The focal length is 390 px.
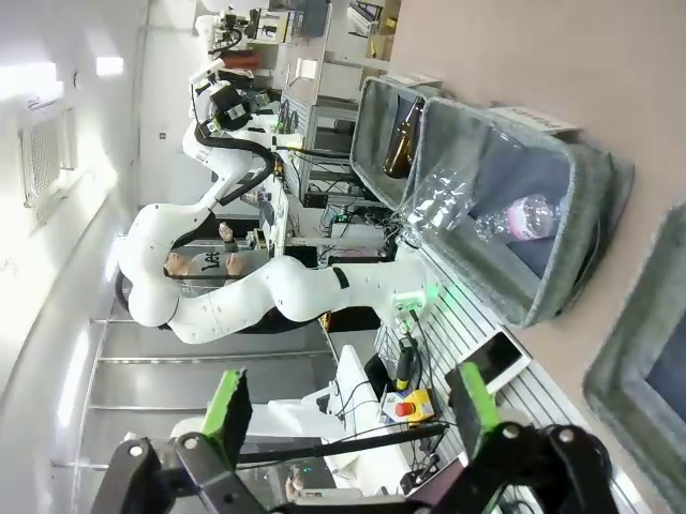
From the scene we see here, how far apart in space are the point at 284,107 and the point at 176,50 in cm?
217.2

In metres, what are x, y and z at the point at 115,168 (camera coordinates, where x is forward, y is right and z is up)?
(3.311, -2.270, 0.951)

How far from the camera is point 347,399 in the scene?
1172 millimetres

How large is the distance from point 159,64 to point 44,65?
207.8cm

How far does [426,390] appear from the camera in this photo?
0.947m

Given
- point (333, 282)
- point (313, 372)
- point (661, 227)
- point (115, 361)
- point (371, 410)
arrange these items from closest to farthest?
1. point (661, 227)
2. point (333, 282)
3. point (371, 410)
4. point (115, 361)
5. point (313, 372)

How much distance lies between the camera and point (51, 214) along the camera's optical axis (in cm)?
212.8

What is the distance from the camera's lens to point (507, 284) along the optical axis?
497mm

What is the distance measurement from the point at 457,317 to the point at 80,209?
300.9 centimetres

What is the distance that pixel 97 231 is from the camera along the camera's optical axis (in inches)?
117.09

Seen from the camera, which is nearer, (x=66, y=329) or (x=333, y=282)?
(x=333, y=282)

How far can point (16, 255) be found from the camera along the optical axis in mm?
1675

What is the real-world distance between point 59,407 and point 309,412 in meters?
2.034

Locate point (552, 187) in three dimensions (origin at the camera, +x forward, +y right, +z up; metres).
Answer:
(0.445, 0.271, 0.099)

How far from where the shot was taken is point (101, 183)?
3.020 m

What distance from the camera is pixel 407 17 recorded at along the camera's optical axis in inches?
30.64

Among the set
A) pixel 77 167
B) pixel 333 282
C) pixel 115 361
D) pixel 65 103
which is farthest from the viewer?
pixel 115 361

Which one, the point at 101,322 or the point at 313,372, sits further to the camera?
the point at 313,372

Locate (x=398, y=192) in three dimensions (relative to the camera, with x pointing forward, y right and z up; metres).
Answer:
(0.802, 0.115, 0.152)

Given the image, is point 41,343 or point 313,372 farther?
point 313,372

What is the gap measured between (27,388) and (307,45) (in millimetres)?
2601

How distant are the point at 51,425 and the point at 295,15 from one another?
120.88 inches

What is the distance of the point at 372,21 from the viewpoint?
2.426 metres
